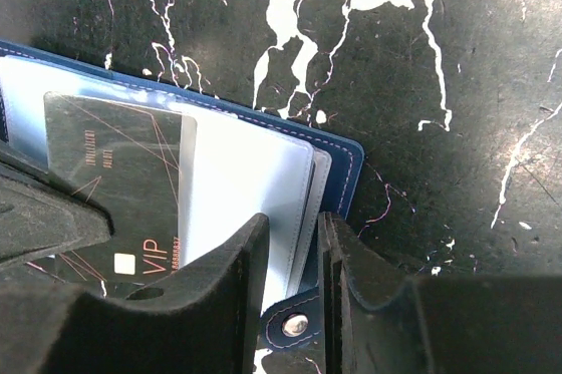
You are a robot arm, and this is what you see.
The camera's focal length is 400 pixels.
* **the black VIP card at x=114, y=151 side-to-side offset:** 68 mm to the left
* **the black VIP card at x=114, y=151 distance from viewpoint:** 150 mm
